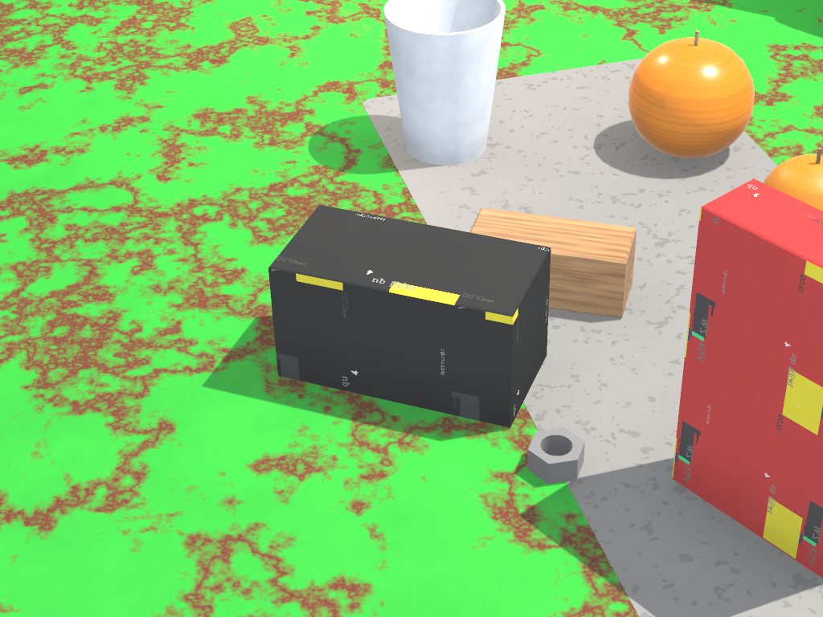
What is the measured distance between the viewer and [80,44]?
1179 millimetres

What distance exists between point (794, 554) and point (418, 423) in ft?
0.671

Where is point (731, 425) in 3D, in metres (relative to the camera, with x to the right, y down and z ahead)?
(0.149, 0.055, 0.702)

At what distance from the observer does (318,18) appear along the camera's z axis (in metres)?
1.210

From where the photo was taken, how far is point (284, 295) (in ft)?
2.601

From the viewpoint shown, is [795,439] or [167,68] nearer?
[795,439]

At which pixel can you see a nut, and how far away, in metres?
[552,447], 0.767 metres

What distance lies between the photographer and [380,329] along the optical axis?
78.2 centimetres

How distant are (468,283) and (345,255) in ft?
0.228

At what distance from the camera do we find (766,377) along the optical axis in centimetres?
67.1

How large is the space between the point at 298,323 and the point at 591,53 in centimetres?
44.7

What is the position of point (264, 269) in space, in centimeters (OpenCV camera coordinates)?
(-9.0, -2.4, 91.5)

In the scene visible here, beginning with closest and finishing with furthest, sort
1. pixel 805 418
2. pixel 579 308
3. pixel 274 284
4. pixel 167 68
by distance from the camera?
1. pixel 805 418
2. pixel 274 284
3. pixel 579 308
4. pixel 167 68

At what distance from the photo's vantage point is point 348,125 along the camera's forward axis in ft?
3.483

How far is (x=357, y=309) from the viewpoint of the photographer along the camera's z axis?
0.780m

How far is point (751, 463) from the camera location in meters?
0.702

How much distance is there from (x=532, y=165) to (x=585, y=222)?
0.143 metres

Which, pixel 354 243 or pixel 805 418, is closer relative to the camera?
pixel 805 418
